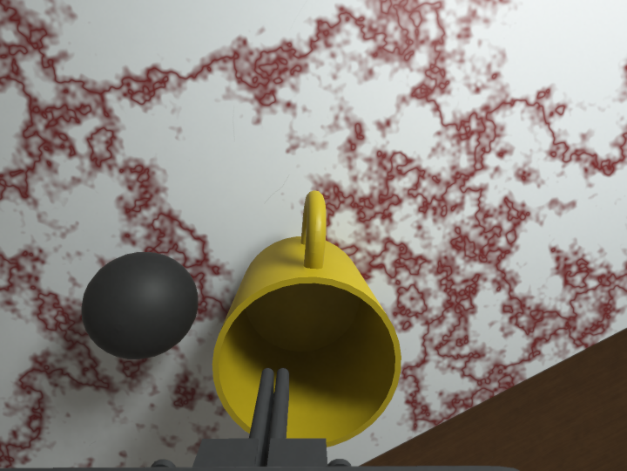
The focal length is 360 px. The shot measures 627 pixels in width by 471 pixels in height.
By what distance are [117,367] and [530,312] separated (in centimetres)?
32.2

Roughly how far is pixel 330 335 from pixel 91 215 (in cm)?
19.2

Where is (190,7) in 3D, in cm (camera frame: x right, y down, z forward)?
(-7.9, -14.5, 22.9)

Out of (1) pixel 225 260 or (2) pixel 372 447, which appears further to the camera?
(2) pixel 372 447

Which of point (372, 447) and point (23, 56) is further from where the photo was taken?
point (372, 447)

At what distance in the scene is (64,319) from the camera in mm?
263

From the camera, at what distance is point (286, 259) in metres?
0.201

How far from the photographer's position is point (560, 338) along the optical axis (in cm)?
29.0

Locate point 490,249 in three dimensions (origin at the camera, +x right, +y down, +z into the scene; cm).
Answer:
(13.4, 1.1, 27.2)

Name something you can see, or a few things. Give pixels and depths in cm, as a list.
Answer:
- mug [308, 337]: 27.3 cm
- ball [139, 305]: 19.9 cm

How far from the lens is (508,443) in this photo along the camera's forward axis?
1374 mm

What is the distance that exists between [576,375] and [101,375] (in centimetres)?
160.9

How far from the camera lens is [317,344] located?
0.899 feet

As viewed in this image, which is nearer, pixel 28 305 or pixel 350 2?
pixel 350 2

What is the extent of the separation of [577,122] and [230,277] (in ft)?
0.901

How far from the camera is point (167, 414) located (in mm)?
282

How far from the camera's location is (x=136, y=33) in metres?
0.230

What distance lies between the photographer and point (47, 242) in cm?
25.1
